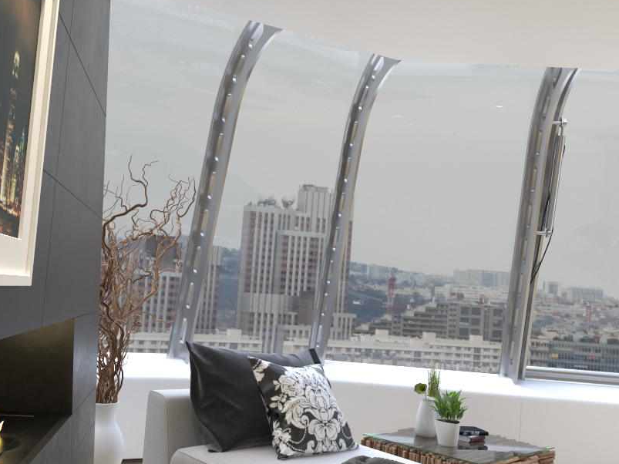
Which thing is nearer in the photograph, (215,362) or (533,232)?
(215,362)

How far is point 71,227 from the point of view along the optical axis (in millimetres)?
2341

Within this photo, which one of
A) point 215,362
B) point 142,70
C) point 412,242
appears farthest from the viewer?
point 412,242

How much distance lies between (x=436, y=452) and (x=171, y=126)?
9.61ft

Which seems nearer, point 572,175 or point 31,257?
point 31,257

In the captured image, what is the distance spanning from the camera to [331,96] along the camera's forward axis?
18.2 feet

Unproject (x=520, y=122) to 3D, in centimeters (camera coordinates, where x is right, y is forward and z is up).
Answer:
(172, 565, 89)

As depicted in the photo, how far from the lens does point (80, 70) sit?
228cm

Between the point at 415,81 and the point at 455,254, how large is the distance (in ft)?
4.96

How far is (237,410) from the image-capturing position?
3.72 m

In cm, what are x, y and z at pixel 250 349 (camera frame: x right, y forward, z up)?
(-51, 586, -101)

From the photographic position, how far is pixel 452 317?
19.8 feet

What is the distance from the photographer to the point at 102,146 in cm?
299

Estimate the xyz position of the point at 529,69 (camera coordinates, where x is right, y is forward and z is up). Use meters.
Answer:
(1.69, 5.33, 1.24)

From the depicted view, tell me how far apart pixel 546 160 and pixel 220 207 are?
2.65m

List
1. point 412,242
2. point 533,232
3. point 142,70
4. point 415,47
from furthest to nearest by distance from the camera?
point 412,242 → point 533,232 → point 142,70 → point 415,47

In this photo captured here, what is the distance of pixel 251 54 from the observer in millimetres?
4832

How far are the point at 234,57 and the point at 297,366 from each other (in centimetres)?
231

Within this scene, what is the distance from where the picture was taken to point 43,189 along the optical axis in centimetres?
185

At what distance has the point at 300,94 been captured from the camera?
5423 millimetres

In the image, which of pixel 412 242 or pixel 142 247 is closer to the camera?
pixel 142 247

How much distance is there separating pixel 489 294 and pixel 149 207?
298 cm

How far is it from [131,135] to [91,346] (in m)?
2.19
